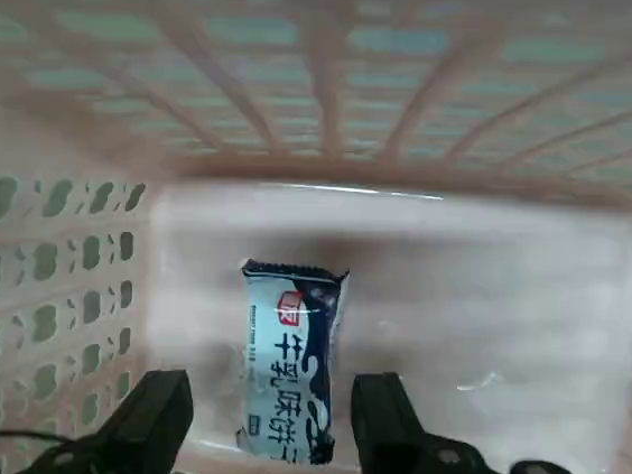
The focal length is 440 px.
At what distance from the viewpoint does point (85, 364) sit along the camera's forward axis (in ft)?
0.56

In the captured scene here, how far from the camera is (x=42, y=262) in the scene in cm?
14.1

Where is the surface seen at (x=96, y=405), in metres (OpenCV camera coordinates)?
(-0.094, 0.072, 0.180)

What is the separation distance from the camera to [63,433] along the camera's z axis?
0.16 metres

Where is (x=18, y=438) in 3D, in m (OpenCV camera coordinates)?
(-0.099, 0.067, 0.139)

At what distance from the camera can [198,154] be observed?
0.18 m

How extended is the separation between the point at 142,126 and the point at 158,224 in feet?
0.27

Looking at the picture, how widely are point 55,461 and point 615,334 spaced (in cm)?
22.6

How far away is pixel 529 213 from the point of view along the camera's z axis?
0.652 ft

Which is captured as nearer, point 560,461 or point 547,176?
point 547,176

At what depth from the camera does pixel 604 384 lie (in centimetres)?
20.5

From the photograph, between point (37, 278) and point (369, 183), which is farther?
point (369, 183)

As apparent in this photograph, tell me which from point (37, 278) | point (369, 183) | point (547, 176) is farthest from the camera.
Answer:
point (369, 183)

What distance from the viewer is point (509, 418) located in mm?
209

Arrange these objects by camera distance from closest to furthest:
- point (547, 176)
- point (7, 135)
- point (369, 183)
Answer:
point (7, 135)
point (547, 176)
point (369, 183)

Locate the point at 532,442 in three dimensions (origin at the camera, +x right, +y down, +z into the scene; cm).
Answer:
(10.6, 10.0, 20.9)

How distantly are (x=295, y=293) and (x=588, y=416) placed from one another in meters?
0.15

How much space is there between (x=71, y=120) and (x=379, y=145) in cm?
9.4

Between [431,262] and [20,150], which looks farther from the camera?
[431,262]

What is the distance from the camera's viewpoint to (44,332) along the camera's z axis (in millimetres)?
147

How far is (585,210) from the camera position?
0.644 feet

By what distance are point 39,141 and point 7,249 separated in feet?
0.12

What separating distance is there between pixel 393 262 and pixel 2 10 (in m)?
0.17
